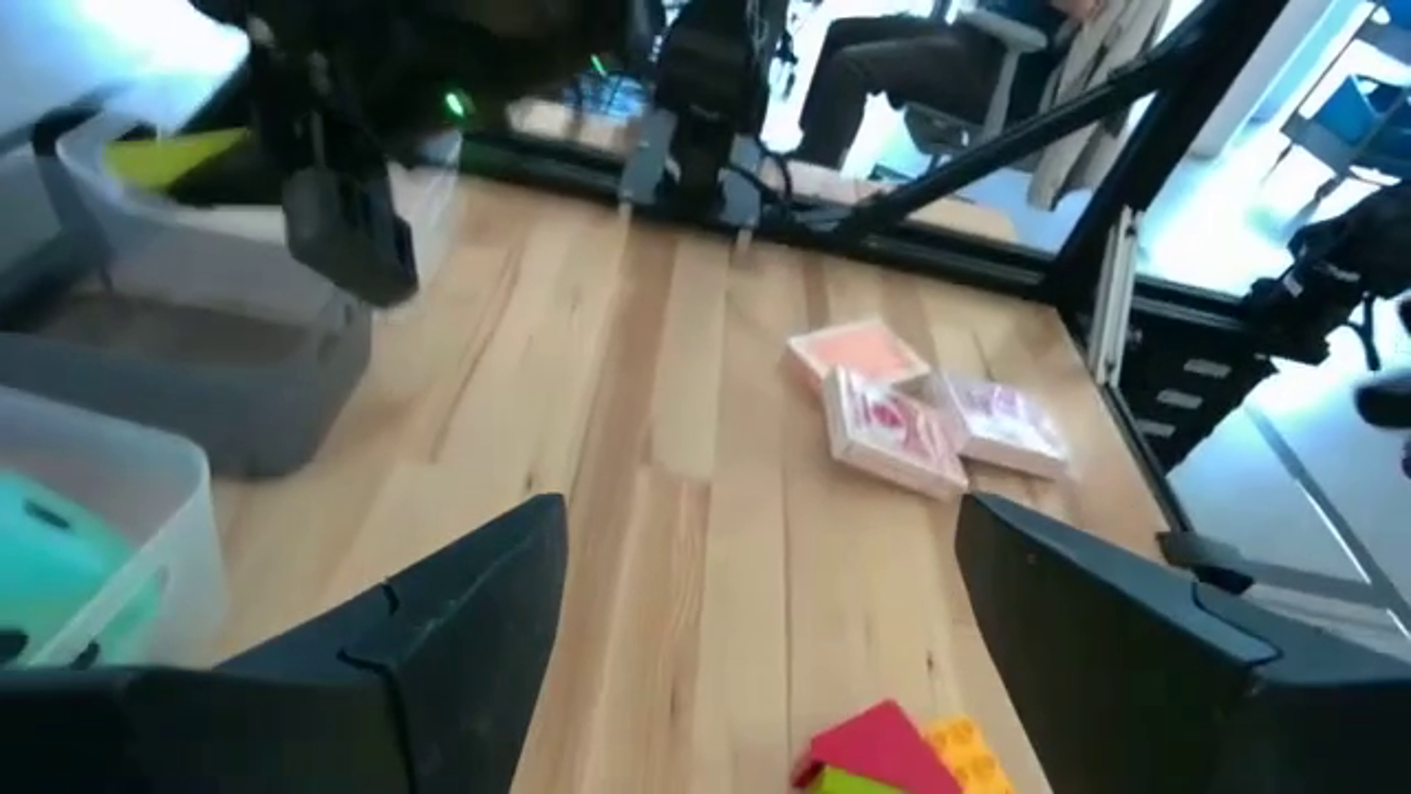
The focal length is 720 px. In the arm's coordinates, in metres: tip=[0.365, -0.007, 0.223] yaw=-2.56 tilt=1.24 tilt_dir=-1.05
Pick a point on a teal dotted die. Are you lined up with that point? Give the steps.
Teal dotted die: pixel (67, 552)
Going straight down, the gripper lands: below the picture
Offset right in the picture ~ -0.199 m
Offset up in the picture ~ 0.076 m
Picture right, in the arm's axes = (cos(yaw), sin(yaw)) = (cos(-2.56), sin(-2.56)) = (-0.836, -0.549)
Picture up, in the arm's axes = (-sin(yaw), cos(yaw)) = (0.549, -0.836)
Move = offset right * picture right + offset up * picture up = -0.199 * (-0.836, -0.549) + 0.076 * (0.549, -0.836) = (0.208, 0.046) m
Target = tip + move = (0.365, -0.007) + (0.208, 0.046) = (0.573, 0.039) m
Distance to move = sqrt(0.208**2 + 0.046**2) = 0.213 m
Lined up (within 0.02 m)? 0.213 >= 0.02, so no
